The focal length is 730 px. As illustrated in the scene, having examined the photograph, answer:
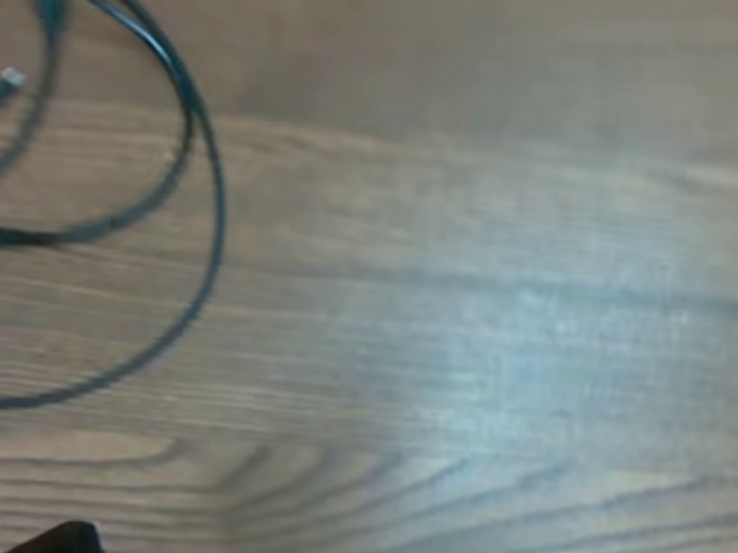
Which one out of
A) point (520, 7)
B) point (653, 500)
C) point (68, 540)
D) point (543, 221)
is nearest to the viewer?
point (68, 540)

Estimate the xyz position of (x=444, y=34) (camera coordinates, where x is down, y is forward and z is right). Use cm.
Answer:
(-12.9, 39.5, 4.1)

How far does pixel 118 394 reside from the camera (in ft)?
1.18

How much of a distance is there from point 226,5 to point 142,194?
0.361ft

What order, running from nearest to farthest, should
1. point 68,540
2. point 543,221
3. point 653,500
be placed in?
point 68,540
point 653,500
point 543,221

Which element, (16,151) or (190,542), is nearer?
(190,542)

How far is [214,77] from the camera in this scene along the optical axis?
0.39 meters

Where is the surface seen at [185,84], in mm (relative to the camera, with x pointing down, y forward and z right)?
(-97, 392, -91)

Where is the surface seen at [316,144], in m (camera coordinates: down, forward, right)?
(-0.066, 0.383, -0.025)

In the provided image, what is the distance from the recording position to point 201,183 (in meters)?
0.38

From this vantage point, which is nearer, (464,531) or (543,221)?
(464,531)

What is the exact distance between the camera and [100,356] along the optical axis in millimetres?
362

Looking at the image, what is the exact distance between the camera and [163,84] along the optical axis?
1.288 feet

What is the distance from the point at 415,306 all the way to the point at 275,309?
0.221ft

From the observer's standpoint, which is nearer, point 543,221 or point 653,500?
point 653,500

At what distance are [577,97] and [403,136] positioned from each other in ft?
0.31

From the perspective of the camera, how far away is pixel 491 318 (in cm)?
35.9

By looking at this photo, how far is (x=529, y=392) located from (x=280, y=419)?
12.0cm

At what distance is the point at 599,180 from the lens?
1.224 feet

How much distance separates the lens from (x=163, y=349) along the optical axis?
362mm

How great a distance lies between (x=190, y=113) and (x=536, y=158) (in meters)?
0.18

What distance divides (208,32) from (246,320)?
0.15 metres

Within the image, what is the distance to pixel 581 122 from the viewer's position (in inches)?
14.98
